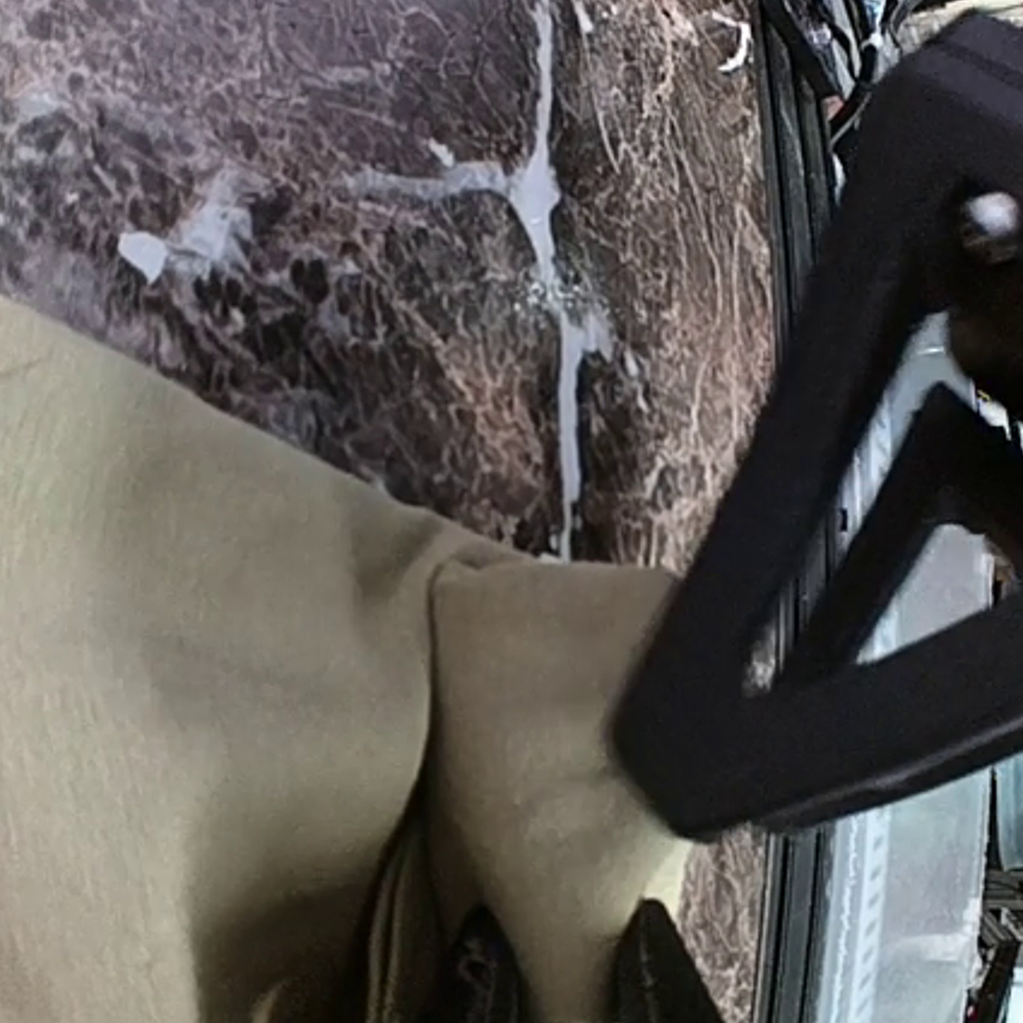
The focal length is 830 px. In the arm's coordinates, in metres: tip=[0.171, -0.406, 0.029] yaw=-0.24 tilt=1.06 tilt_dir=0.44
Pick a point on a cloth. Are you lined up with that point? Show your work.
Cloth: pixel (200, 723)
Spot straight below the gripper: (472, 912)
Gap right in the picture ≈ -0.040 m
Gap up in the picture ≈ 0.029 m
Picture right, in the arm's axes = (cos(yaw), sin(yaw)) = (cos(-0.24), sin(-0.24)) = (0.971, -0.238)
Picture up, in the arm's axes = (-sin(yaw), cos(yaw)) = (0.238, 0.971)
Move = gap right × picture right + gap up × picture up = -0.040 × (0.971, -0.238) + 0.029 × (0.238, 0.971) = (-0.032, 0.038) m
New position = tip + move = (0.171, -0.406) + (-0.032, 0.038) = (0.139, -0.368) m
Distance to move = √((-0.032)² + 0.038²) = 0.050 m
Lined up (within 0.02 m)? 0.050 ≥ 0.02, so no
